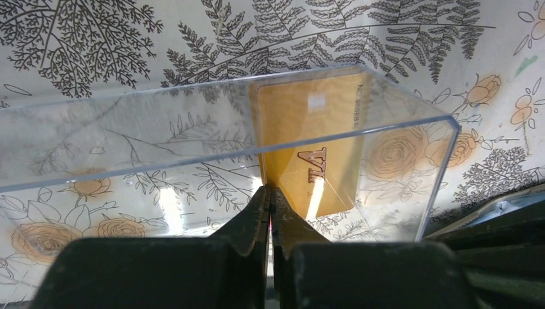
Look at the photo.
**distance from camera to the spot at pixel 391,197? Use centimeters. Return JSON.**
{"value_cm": 19.0}

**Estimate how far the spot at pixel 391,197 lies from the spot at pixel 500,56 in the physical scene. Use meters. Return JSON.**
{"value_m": 0.100}

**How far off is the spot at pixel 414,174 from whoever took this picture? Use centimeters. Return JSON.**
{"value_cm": 18.2}

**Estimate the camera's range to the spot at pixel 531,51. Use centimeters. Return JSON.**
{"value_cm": 14.5}

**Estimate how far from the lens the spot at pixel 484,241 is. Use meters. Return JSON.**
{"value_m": 0.102}

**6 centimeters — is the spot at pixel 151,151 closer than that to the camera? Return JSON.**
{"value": false}

